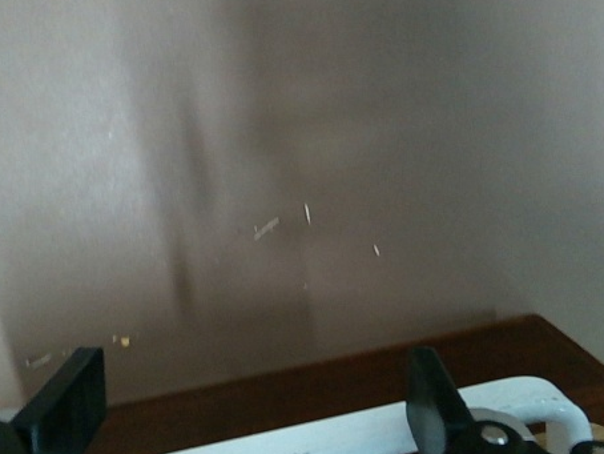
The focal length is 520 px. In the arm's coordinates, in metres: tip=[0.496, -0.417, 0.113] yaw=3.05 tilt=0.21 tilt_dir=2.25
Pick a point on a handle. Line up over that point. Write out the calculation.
Handle: at (323, 444)
Where the gripper would land: (237, 229)
Offset right in the picture: about 0.016 m
Offset up in the picture: about -0.010 m
Picture right, in the arm's axes = (cos(yaw), sin(yaw)) = (cos(3.05), sin(3.05)) = (-0.996, 0.091)
Picture up, in the arm's axes = (-sin(yaw), cos(yaw)) = (-0.091, -0.996)
Move = offset right * picture right + offset up * picture up = 0.016 * (-0.996, 0.091) + (-0.010) * (-0.091, -0.996) = (-0.015, 0.011) m
New position = tip + move = (0.496, -0.417) + (-0.015, 0.011) = (0.481, -0.406) m
Length of the move = sqrt((-0.015)^2 + 0.011^2) = 0.019 m
Lined up to begin with (within 0.02 m)? 0.019 < 0.02, so yes
